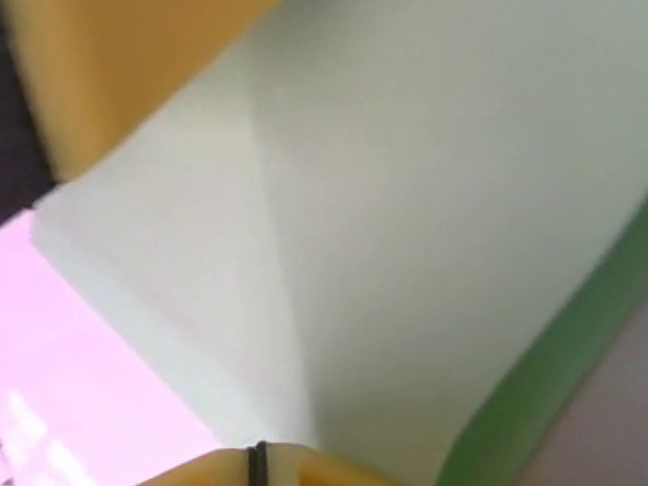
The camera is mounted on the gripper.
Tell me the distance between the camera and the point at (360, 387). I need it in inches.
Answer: about 3.8 in
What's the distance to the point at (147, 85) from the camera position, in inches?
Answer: about 2.4 in
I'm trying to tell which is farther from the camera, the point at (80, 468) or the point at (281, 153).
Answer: the point at (80, 468)
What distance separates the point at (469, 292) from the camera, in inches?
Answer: about 3.3 in
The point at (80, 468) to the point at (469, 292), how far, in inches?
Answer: about 3.8 in
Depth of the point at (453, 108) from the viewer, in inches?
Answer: about 3.2 in
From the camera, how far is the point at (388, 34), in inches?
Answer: about 3.3 in
